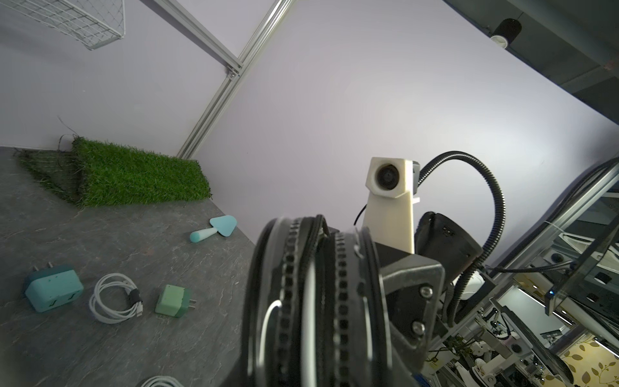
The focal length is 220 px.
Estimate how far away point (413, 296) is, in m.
0.111
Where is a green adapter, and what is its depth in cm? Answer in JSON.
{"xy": [171, 299], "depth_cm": 38.0}
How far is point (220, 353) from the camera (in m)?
0.392
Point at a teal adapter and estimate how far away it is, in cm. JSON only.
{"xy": [53, 287], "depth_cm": 28.5}
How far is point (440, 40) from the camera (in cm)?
66.5
